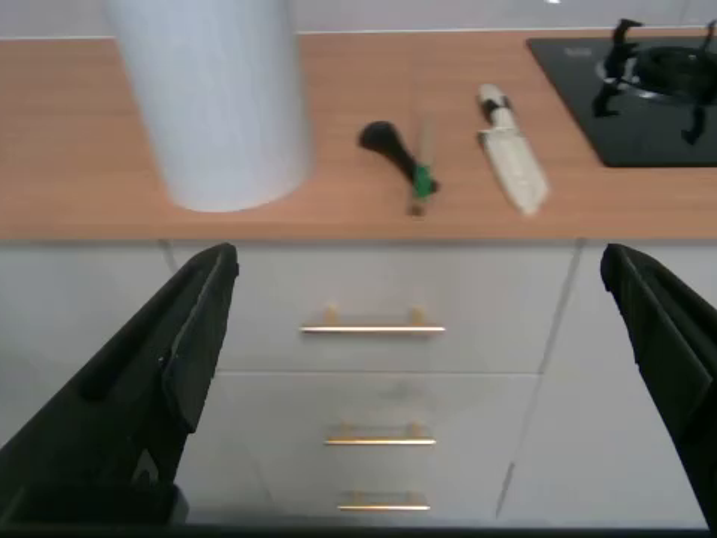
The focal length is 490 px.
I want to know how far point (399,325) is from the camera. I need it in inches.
Depth: 21 in.
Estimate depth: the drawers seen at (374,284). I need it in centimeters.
Looks like 49 cm.
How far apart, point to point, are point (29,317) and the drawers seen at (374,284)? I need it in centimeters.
40 cm or so.
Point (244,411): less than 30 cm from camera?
no
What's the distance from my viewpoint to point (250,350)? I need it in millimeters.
Roughly 580 mm.
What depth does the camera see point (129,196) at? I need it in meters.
0.48 m or so.
